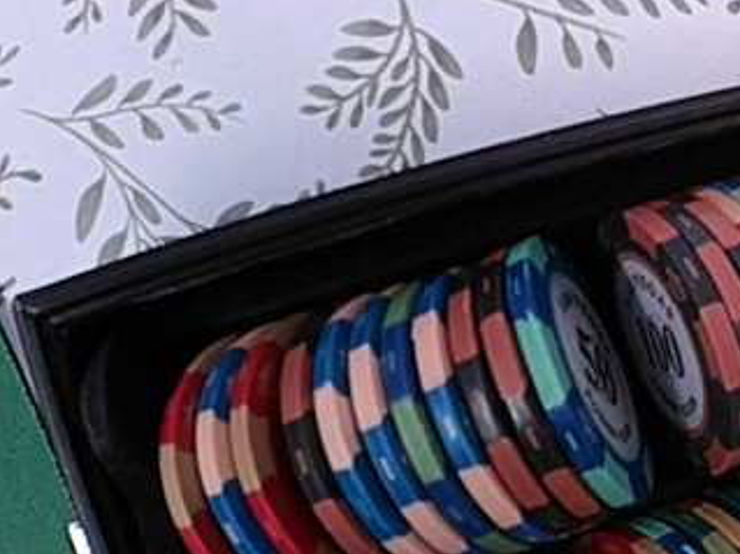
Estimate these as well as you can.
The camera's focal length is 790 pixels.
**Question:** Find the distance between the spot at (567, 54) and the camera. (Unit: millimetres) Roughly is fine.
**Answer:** ~132mm

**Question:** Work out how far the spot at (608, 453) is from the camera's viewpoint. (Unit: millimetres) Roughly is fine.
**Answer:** ~92mm

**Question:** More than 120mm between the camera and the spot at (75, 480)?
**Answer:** no

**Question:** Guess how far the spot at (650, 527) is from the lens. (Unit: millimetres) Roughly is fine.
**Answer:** ~103mm

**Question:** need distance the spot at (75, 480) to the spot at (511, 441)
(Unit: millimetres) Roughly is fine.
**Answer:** ~55mm

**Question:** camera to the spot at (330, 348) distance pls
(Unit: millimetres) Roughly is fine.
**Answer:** ~95mm

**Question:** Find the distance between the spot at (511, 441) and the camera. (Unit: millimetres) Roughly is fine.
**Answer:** ~88mm

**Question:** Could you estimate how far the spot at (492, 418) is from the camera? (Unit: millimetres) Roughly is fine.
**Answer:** ~88mm

